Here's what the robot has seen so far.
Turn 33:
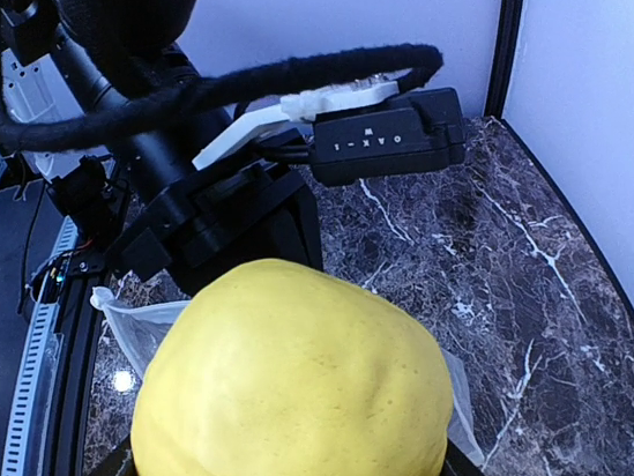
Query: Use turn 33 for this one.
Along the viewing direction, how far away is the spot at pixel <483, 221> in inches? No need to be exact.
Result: 21
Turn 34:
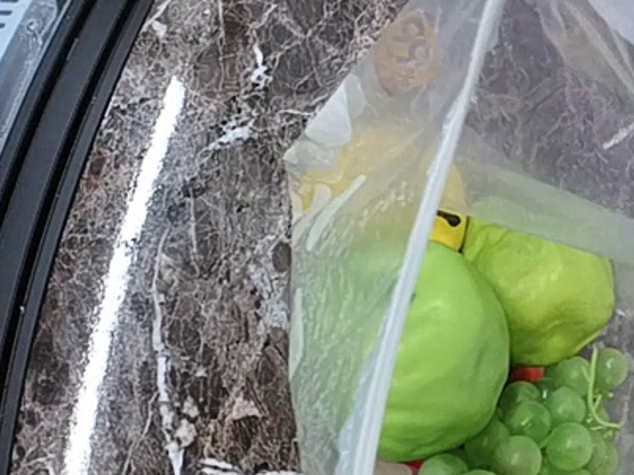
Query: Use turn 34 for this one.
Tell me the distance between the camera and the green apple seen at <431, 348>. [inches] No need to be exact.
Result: 7
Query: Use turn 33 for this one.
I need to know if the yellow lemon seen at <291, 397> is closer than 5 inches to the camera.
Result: yes
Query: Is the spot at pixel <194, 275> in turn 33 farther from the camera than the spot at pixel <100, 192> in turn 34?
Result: no
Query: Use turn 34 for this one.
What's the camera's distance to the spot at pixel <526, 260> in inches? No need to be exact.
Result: 8
